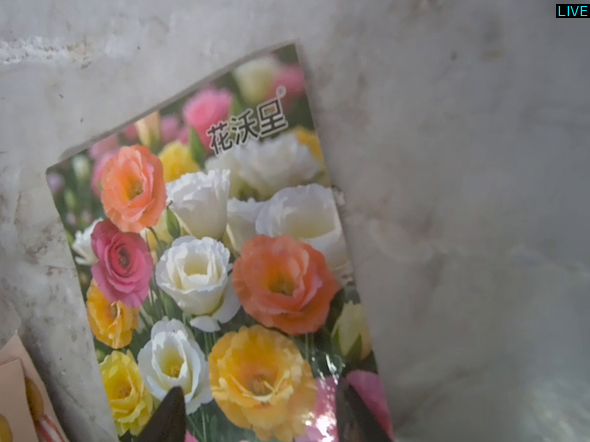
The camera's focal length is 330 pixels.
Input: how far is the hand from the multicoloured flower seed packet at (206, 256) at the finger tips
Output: 0.046 m
